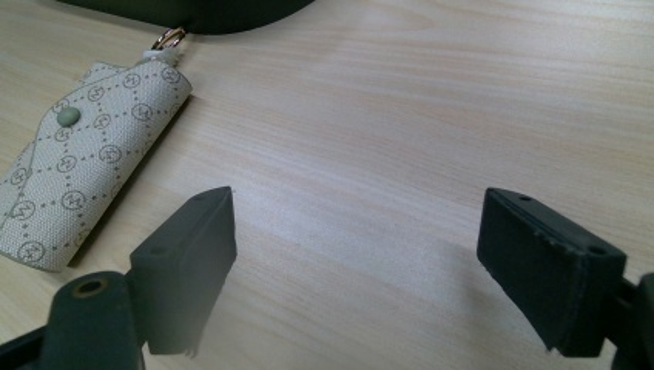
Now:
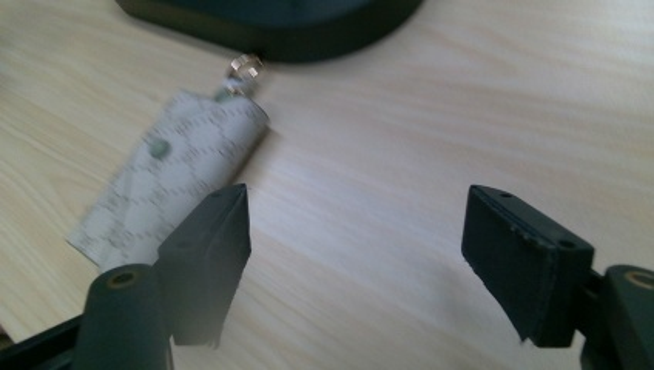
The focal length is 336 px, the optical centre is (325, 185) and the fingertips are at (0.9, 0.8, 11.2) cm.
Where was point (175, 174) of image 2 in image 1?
[84, 140]
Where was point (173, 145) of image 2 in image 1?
[83, 112]
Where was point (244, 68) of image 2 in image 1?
[168, 40]
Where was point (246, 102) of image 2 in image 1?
[166, 69]
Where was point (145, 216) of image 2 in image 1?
[49, 184]
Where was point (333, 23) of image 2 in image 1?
out of view
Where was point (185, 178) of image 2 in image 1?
[96, 143]
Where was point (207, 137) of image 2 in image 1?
[122, 103]
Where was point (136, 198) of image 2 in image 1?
[39, 166]
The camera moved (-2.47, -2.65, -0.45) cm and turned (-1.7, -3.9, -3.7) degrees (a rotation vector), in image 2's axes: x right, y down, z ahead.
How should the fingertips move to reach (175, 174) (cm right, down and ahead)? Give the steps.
Match in image 1: (84, 140)
Lens distortion: small
Corrected for the turn = (84, 140) rotated by (1.7, 3.9, 3.7) degrees = (120, 118)
Disparity in y = 118 - 174 = -56 px
Pixels from centre = 118 - 185 = -67 px
Depth = (focal length · move down - pixels from centre · move ahead) / disparity = (336 · (-2.65) - (-67) · (-0.45)) / (-56) = (-890.4 - 30.15) / (-56) = -920.55 / (-56) = 16.4 cm
Right of the camera = (x - centre x) · depth / focal length = (175 - 325) · 16.4 / 336 = -7.3 cm
Down from the camera = (y - centre y) · depth / focal length = (174 - 185) · 16.4 / 336 = -0.5 cm
Offset = (right, down, depth) - fingertips = (-7.3, -0.5, 16.4) - (0.9, 0.8, 11.2) = (-8.2, -1.3, 5.2) cm
Between the fingers? no
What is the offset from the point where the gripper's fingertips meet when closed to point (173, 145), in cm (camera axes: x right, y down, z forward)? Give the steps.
Match in image 1: (83, 112)
Lens distortion: small
Corrected for the turn = (83, 112) rotated by (1.7, 3.9, 3.7) degrees = (120, 91)
Disparity in y = 91 - 145 = -54 px
Pixels from centre = 91 - 185 = -94 px
Depth = (focal length · move down - pixels from centre · move ahead) / disparity = (336 · (-2.65) - (-94) · (-0.45)) / (-54) = (-890.4 - 42.3) / (-54) = -932.7 / (-54) = 17.3 cm
Right of the camera = (x - centre x) · depth / focal length = (173 - 325) · 17.3 / 336 = -7.8 cm
Down from the camera = (y - centre y) · depth / focal length = (145 - 185) · 17.3 / 336 = -2.1 cm
Offset = (right, down, depth) - fingertips = (-7.8, -2.1, 17.3) - (0.9, 0.8, 11.2) = (-8.7, -2.9, 6.1) cm
Between the fingers? no
